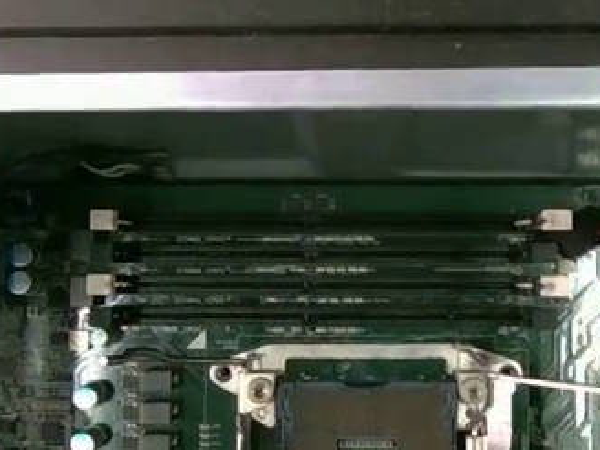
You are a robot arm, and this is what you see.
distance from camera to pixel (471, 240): 236 millimetres
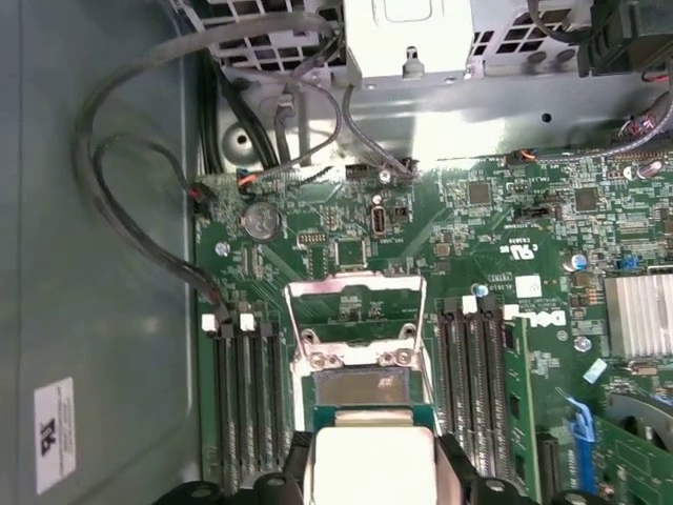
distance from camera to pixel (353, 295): 231 millimetres
